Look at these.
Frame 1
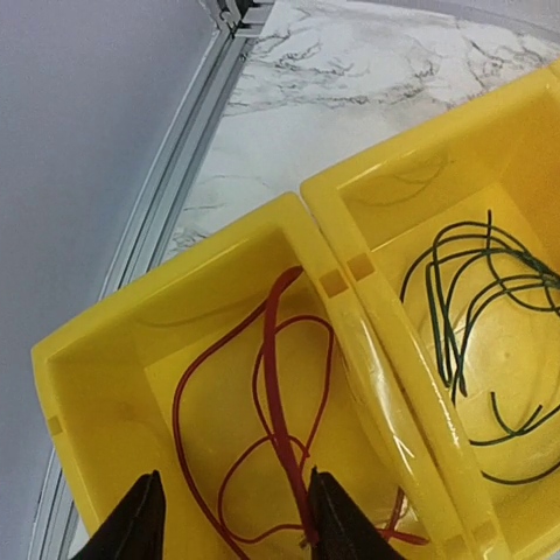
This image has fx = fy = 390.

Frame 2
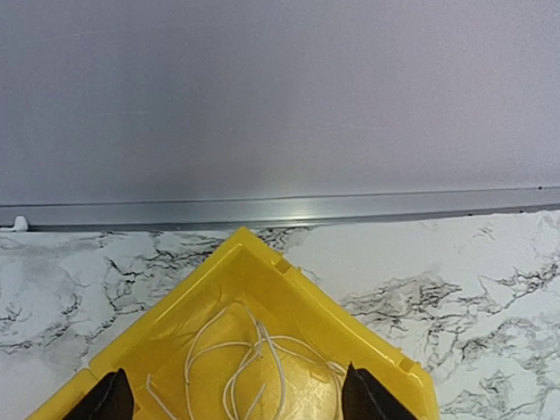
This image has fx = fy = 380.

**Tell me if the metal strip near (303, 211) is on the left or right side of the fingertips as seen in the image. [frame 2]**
right

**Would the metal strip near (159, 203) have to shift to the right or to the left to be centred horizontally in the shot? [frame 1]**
right

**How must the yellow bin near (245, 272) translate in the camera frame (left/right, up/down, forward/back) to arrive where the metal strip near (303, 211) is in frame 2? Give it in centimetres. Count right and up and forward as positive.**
+5.1, +3.4, +8.0

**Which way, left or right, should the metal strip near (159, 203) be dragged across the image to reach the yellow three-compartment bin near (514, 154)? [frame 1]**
right

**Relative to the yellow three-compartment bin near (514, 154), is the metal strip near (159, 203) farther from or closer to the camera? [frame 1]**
farther

